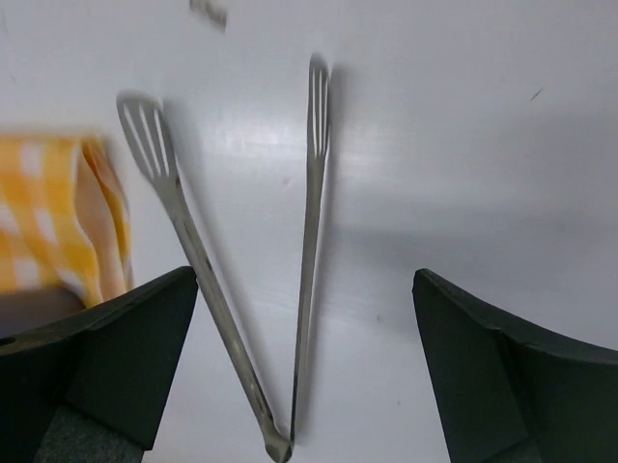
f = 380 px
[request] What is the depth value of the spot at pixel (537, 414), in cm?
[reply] about 6.5 cm
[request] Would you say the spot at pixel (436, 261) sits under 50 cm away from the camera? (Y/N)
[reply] Y
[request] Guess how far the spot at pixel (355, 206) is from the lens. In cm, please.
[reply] about 23.7 cm
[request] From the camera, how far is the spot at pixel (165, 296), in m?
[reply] about 0.122 m
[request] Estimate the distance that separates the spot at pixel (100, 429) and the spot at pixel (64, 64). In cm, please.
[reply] about 28.6 cm
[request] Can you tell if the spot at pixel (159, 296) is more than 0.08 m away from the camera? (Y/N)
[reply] Y
